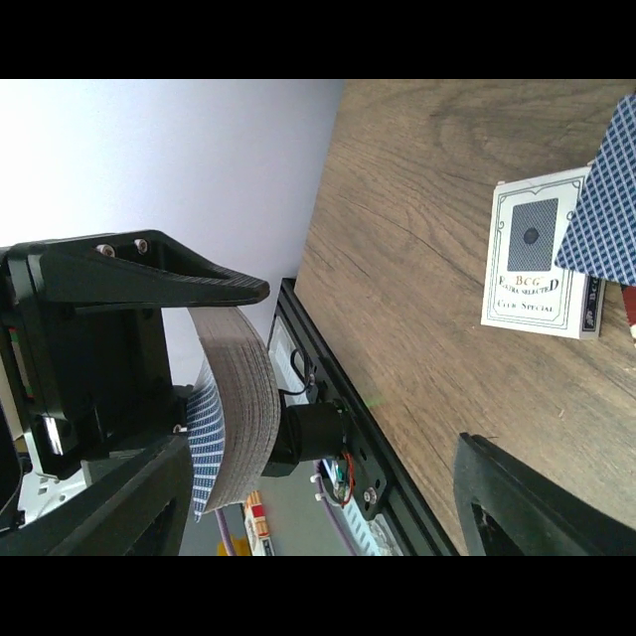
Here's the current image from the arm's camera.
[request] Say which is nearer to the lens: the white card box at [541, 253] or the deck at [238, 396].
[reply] the deck
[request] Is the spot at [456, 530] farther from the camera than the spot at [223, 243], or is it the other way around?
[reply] the spot at [223, 243]
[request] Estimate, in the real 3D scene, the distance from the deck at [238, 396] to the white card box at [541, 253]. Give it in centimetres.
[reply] 19.3 cm
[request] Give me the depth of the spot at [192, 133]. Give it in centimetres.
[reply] 50.9 cm
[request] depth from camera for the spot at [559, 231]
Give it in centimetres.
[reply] 20.8 cm
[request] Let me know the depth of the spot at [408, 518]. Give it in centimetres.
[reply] 34.6 cm
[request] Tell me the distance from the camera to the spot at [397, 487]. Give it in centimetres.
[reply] 36.7 cm
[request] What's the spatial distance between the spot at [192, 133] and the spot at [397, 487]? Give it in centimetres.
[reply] 49.4 cm
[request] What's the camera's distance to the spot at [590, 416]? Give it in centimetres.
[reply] 21.0 cm
